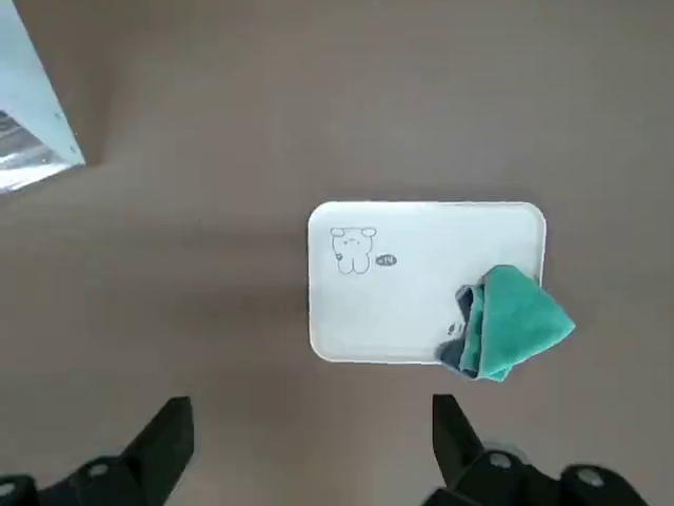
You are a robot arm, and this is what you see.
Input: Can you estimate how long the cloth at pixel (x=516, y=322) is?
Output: It's about 16.0 centimeters long.
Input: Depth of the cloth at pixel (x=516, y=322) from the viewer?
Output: About 50.9 centimeters.
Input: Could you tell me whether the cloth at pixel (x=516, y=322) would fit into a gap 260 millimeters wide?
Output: Yes.
